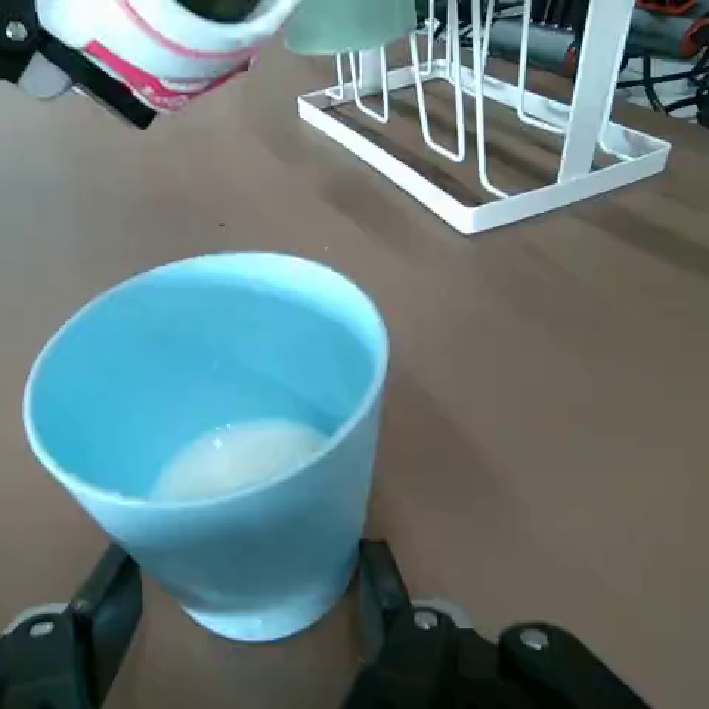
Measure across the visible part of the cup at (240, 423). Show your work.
Real size: about 7.4 cm
Edge pixels: (120, 542), (367, 298)
Size in the image = sqrt((367 - 120)^2 + (542 - 298)^2) = 347 px
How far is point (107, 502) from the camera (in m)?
0.101
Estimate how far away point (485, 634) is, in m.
0.150
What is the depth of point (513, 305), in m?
0.248
